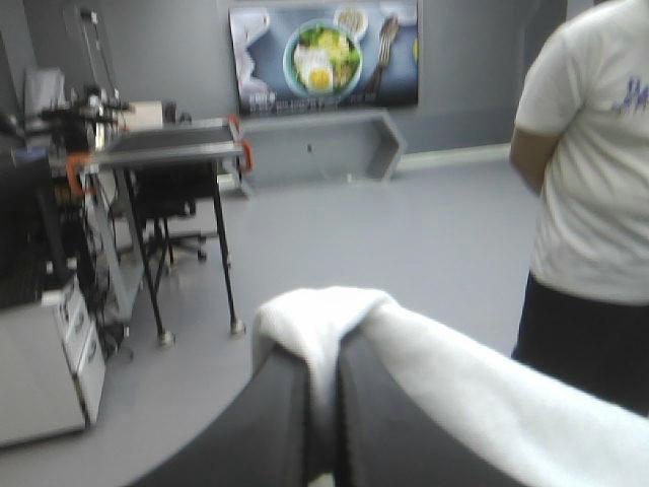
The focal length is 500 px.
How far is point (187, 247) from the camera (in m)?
3.615
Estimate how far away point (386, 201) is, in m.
4.523
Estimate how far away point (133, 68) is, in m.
4.514
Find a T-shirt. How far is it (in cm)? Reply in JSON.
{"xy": [586, 83], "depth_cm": 100.8}
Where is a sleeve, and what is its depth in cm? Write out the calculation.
Position in the image: (553, 96)
Opposite edges: (543, 134), (567, 43)
Apparent size = √((567 - 543)² + (134 - 43)²) = 94 px
Actual size ≈ 18.9 cm
Distance = focal length · actual size / apparent size = 500 · 18.9 / 94 = 100.5 cm
